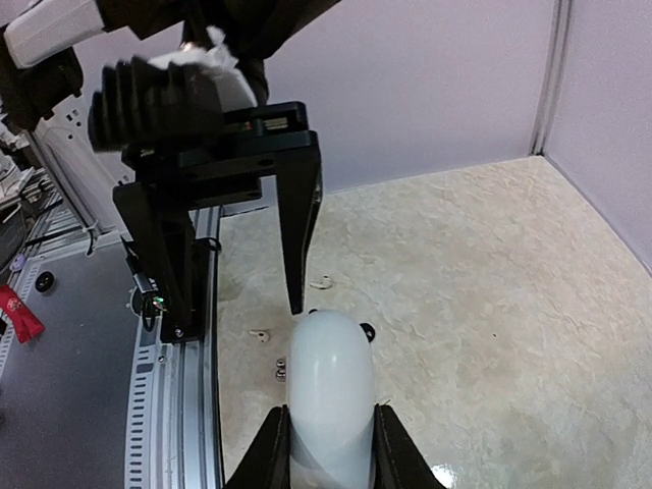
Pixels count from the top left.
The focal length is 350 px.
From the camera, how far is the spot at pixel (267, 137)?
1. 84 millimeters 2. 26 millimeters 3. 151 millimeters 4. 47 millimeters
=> 3.
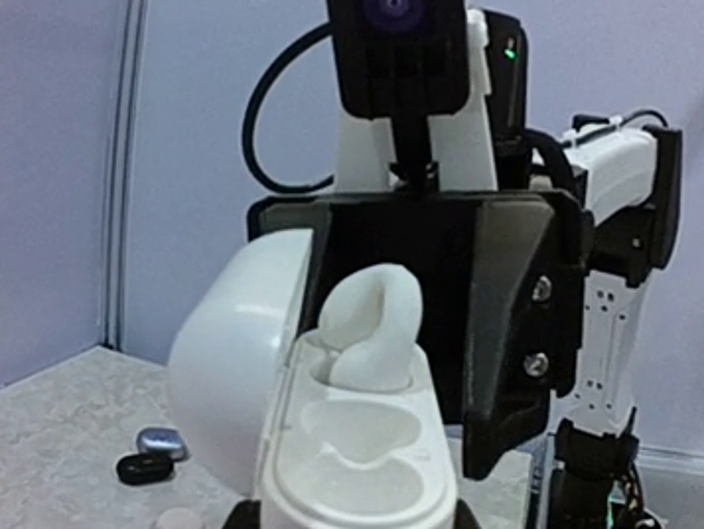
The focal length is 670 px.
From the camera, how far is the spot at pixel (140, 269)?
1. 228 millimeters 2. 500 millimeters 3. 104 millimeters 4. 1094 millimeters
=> 4.
